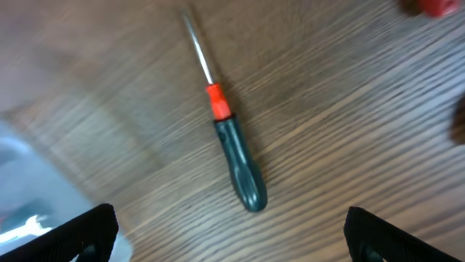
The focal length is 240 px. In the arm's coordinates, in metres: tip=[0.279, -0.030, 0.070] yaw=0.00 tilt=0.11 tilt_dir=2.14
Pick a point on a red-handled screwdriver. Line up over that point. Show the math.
Red-handled screwdriver: pixel (244, 170)
Going straight down, the gripper lands at: (236, 149)
Gap right in the picture ≈ 0.005 m
Gap up in the picture ≈ -0.016 m
Picture right, in the arm's axes = (cos(yaw), sin(yaw)) = (cos(0.00), sin(0.00)) = (1.000, 0.000)
Picture up, in the arm's axes = (-sin(yaw), cos(yaw)) = (0.000, 1.000)
Move = gap right × picture right + gap up × picture up = 0.005 × (1.000, 0.000) + (-0.016) × (0.000, 1.000) = (0.005, -0.016) m
Goal = tip + move = (0.279, -0.030) + (0.005, -0.016) = (0.284, -0.046) m
Distance to move = √(0.005² + (-0.016)²) = 0.017 m
Already lined up (within 0.02 m)? 0.017 < 0.02, so yes
